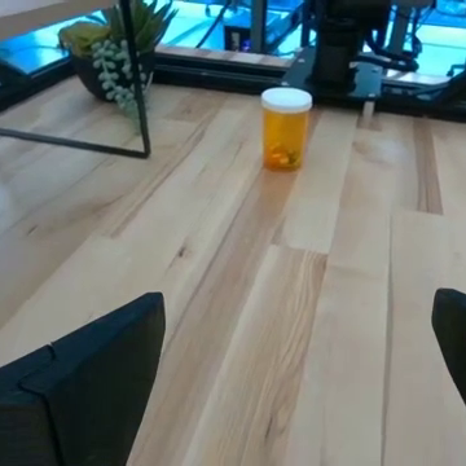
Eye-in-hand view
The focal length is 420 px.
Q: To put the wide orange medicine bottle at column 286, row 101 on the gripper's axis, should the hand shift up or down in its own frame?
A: up
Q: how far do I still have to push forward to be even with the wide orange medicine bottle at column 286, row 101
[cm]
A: 28.9
